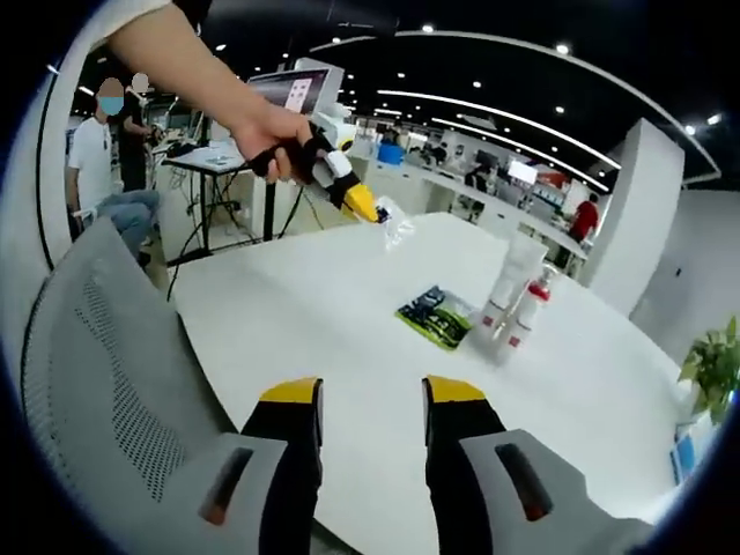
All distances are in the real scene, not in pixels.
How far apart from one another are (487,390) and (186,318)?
436 millimetres

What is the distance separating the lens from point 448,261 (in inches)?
25.88

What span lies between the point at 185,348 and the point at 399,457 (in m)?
0.28

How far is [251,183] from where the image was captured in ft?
5.58

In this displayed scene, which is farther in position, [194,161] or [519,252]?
[194,161]

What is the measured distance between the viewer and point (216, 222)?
2.02 metres

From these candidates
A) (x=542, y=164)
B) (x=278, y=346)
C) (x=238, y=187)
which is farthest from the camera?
(x=542, y=164)

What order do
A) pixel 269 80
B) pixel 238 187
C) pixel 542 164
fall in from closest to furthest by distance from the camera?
pixel 269 80 < pixel 238 187 < pixel 542 164

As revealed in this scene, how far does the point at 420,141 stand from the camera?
484.0 cm

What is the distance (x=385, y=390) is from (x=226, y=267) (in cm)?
34.1

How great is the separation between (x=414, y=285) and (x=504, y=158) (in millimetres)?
5552

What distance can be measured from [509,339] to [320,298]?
0.988 ft

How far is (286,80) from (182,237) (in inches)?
58.40

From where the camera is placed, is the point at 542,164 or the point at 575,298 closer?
the point at 575,298

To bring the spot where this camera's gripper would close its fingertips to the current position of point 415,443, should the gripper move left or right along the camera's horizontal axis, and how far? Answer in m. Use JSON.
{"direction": "right", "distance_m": 0.034}

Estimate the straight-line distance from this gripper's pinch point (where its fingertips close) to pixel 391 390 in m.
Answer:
0.17

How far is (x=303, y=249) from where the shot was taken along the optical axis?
514 mm

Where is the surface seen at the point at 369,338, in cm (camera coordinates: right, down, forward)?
(-0.4, 9.3, 33.9)

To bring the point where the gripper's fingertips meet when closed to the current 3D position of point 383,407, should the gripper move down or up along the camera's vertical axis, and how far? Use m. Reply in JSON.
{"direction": "down", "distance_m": 0.097}

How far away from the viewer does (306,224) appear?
2502 millimetres

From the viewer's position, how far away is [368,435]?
212 millimetres

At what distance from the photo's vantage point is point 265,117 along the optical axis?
230 mm

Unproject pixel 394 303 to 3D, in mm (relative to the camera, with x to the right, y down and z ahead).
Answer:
(39, 54, 428)

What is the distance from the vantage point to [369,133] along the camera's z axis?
4.74m

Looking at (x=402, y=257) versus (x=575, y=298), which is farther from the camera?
(x=575, y=298)

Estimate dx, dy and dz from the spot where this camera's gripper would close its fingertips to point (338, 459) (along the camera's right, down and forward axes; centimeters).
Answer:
(-4.4, 12.2, 5.3)

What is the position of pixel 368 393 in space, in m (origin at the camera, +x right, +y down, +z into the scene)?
(-0.005, 0.140, 0.259)
